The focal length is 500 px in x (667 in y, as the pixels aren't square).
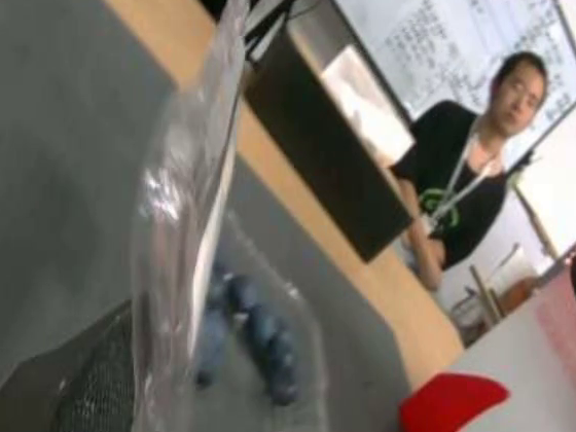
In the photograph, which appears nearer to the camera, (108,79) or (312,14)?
(108,79)

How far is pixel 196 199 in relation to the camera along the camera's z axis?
13.7 cm

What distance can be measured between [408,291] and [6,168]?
1.998ft

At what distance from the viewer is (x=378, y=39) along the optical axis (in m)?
2.676

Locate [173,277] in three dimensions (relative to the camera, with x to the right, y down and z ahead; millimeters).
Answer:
(-28, 12, 127)

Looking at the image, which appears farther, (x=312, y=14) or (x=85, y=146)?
(x=312, y=14)

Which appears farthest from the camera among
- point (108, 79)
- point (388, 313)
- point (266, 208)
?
point (388, 313)

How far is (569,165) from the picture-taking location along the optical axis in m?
2.967

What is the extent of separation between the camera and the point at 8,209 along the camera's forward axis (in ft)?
0.720

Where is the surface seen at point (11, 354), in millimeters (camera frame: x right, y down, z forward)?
(-99, 37, 184)

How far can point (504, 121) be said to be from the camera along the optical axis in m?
1.943

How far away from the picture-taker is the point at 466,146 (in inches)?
79.35

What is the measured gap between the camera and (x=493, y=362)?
395 mm

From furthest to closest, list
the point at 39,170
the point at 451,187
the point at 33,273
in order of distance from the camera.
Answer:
the point at 451,187
the point at 39,170
the point at 33,273

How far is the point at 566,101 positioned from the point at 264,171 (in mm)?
2893

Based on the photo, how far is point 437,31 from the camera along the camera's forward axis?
8.752 ft

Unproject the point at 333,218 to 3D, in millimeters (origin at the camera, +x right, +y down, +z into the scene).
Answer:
(56, 3, 607)

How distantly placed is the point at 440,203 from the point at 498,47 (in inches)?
42.32

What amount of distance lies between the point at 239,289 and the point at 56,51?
155 mm

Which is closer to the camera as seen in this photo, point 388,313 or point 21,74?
point 21,74

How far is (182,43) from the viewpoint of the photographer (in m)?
0.513

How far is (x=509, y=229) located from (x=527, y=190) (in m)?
0.209

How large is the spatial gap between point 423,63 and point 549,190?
1.050 m
